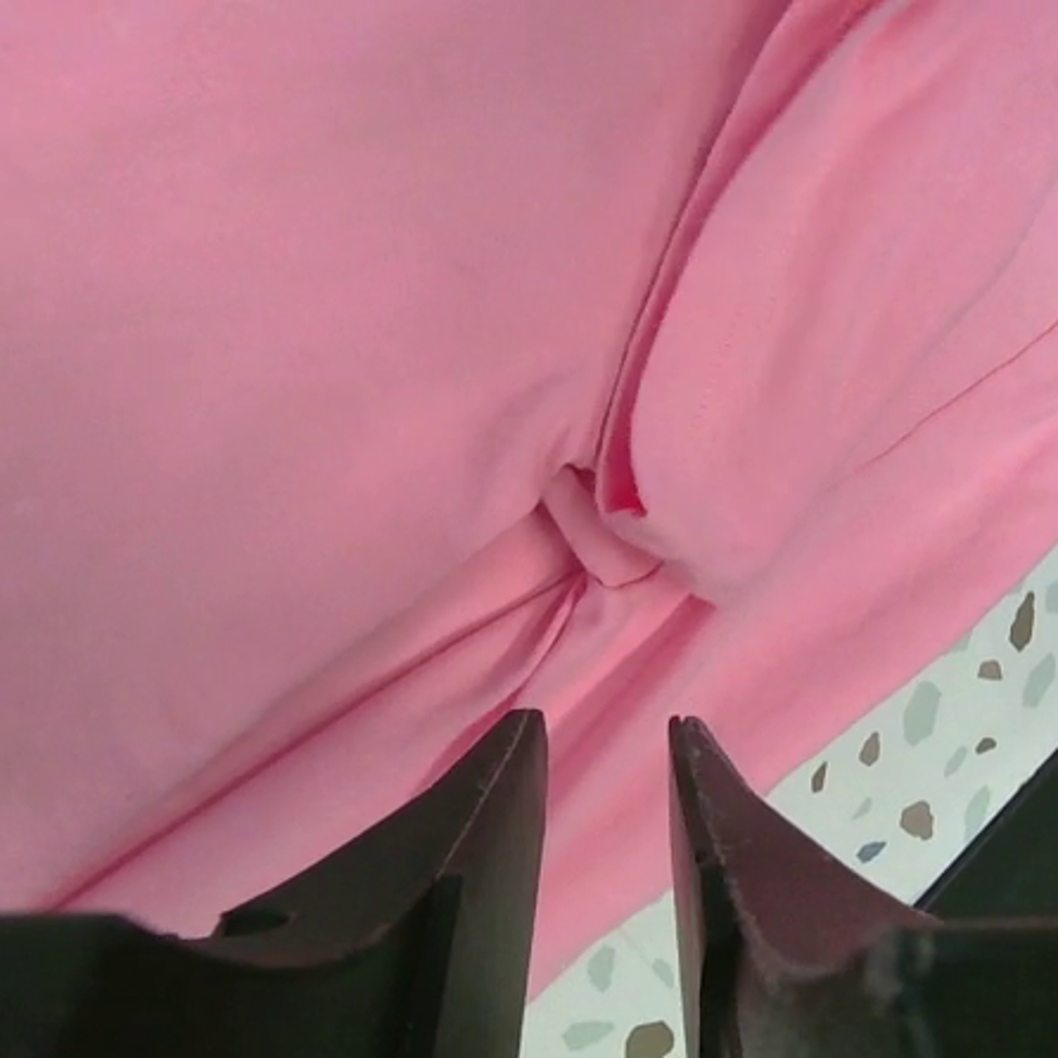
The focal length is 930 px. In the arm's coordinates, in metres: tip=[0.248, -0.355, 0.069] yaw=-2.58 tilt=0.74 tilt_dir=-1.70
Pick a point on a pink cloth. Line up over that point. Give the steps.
Pink cloth: at (380, 373)
Where the gripper would land: (480, 625)
Error right in the picture ≈ -0.016 m
Error up in the picture ≈ 0.052 m
Picture right, in the arm's axes = (cos(yaw), sin(yaw)) = (cos(-2.58), sin(-2.58)) = (-0.846, -0.533)
Picture up, in the arm's axes = (-sin(yaw), cos(yaw)) = (0.533, -0.846)
Move = error right × picture right + error up × picture up = -0.016 × (-0.846, -0.533) + 0.052 × (0.533, -0.846) = (0.041, -0.035) m
New position = tip + move = (0.248, -0.355) + (0.041, -0.035) = (0.289, -0.390) m
Length of the move = √(0.041² + (-0.035)²) = 0.054 m
Lined up already (within 0.02 m)? 0.054 ≥ 0.02, so no
